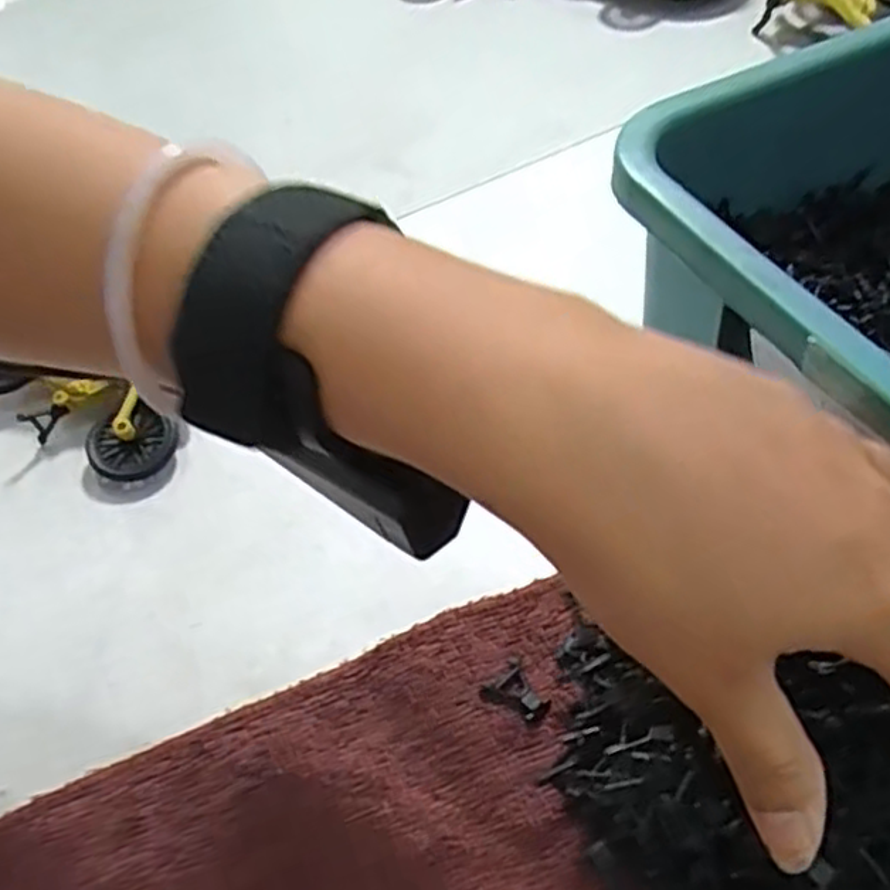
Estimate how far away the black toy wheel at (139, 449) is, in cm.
37.6
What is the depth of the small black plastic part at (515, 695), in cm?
29.6
